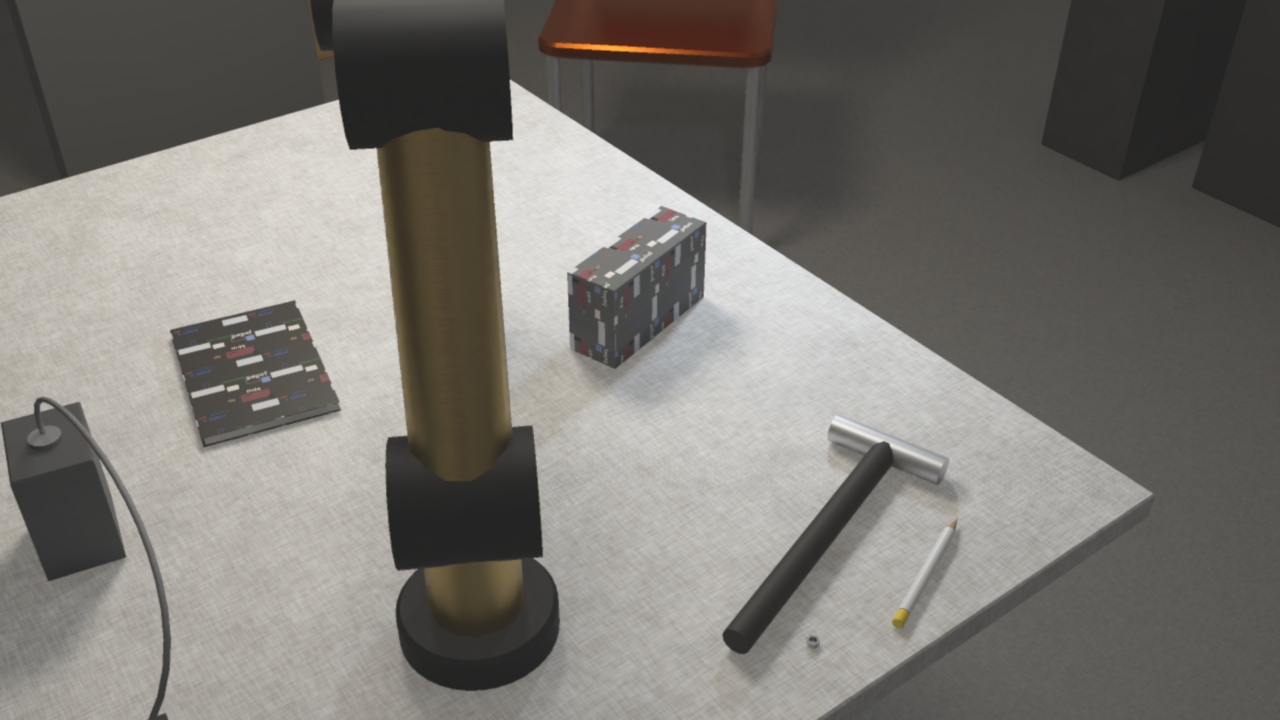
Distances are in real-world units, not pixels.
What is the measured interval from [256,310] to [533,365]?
0.311m

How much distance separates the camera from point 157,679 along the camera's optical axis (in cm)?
99.0

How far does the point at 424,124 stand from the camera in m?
0.808

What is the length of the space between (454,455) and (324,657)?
0.236 metres

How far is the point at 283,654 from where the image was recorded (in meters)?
1.010

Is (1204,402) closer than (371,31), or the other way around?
(371,31)

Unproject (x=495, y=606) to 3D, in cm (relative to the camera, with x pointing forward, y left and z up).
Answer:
(96.7, 10.9, -18.5)

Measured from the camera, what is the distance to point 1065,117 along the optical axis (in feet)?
9.709

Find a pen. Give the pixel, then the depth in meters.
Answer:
(924, 576), 1.063 meters

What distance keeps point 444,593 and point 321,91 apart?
2.282 metres

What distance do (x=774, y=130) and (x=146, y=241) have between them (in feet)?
6.195

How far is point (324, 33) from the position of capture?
101.4 cm

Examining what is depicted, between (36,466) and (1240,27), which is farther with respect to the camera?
(1240,27)

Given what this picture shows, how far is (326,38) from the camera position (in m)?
1.019

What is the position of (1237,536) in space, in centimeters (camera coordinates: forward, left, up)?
(200.6, -93.3, -27.6)

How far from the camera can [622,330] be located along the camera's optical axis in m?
1.287

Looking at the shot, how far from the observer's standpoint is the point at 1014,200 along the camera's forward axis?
111.75 inches

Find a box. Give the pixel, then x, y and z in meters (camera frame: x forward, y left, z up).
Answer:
(636, 286), at (1.278, 0.003, 0.073)

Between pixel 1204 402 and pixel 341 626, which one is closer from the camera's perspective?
pixel 341 626
